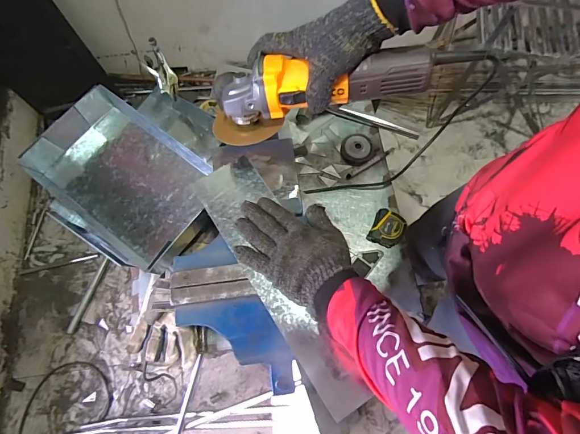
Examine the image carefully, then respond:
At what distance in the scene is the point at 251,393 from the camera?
46.23 inches

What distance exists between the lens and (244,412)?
96.4cm

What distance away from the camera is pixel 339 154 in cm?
84.9

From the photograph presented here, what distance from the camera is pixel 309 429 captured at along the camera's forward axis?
0.868 m

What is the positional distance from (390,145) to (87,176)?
115.2 cm

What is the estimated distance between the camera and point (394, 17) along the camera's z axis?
0.378 m

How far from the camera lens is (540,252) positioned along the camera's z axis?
0.262m

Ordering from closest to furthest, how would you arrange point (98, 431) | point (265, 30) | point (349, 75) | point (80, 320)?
point (349, 75), point (98, 431), point (80, 320), point (265, 30)

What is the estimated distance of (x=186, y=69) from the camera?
1.562 metres

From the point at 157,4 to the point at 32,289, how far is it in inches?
43.38

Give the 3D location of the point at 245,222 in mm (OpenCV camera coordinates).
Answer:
(-64, 9, 506)

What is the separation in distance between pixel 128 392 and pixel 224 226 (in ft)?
3.154

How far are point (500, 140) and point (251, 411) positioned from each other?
1.373m

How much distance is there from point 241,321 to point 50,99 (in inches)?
55.21

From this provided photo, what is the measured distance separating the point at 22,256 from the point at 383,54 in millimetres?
1433

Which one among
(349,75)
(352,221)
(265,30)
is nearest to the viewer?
(349,75)

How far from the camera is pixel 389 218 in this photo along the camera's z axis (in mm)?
756

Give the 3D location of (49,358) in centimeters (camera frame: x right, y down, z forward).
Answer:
(-81.3, 48.0, 118.3)

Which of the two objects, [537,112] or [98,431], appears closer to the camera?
[98,431]

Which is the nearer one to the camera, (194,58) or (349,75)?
(349,75)

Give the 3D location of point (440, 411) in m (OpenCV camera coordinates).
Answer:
(0.108, 0.139, 0.250)

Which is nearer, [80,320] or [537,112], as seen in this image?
[80,320]

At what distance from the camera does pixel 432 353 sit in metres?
0.287
